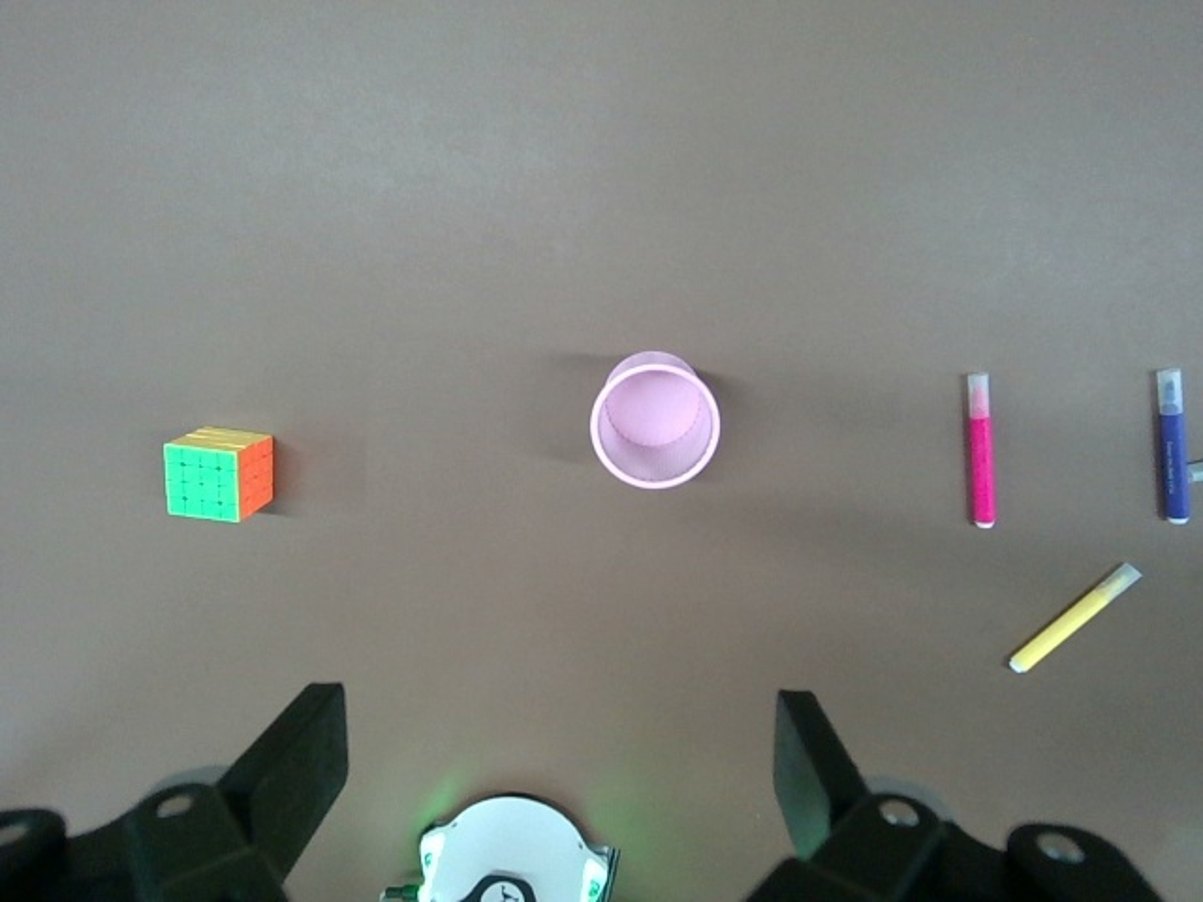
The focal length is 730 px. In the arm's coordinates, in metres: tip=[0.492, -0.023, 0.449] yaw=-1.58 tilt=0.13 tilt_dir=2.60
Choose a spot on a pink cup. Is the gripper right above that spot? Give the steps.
Pink cup: pixel (653, 427)
Where the gripper would land: (629, 426)
Offset right in the image ≈ 0.020 m
Offset up in the image ≈ -0.001 m
Image right, in the arm's axes = (cos(yaw), sin(yaw)) = (cos(-1.58), sin(-1.58)) = (-0.009, -1.000)
Image up, in the arm's axes = (-sin(yaw), cos(yaw)) = (1.000, -0.009)
Move = offset right × image right + offset up × image up = 0.020 × (-0.009, -1.000) + (-0.001) × (1.000, -0.009) = (-0.001, -0.020) m
New position = tip + move = (0.492, -0.023) + (-0.001, -0.020) = (0.491, -0.043) m
Length of the move = √((-0.001)² + (-0.020)²) = 0.02002 m
Lined up (within 0.02 m)? 0.02002 ≥ 0.02, so no
